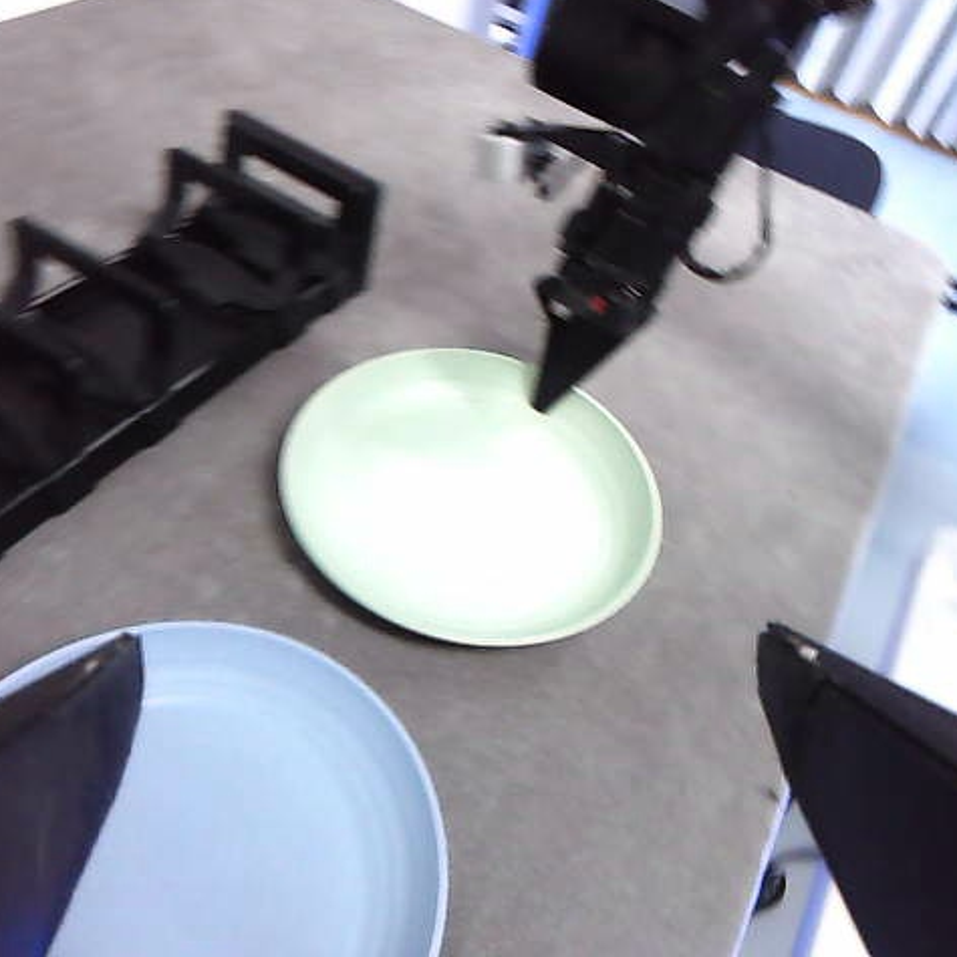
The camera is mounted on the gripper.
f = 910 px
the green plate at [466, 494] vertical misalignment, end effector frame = 5 inches down
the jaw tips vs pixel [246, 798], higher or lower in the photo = Higher
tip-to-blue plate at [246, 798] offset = 3 inches to the left, then 7 inches down, then 7 inches forward
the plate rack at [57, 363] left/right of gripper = Left
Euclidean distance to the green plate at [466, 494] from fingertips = 15 inches
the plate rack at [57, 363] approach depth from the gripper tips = 11 inches
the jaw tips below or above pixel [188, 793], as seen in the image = Above
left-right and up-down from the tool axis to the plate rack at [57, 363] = 7 inches to the left, then 1 inch down
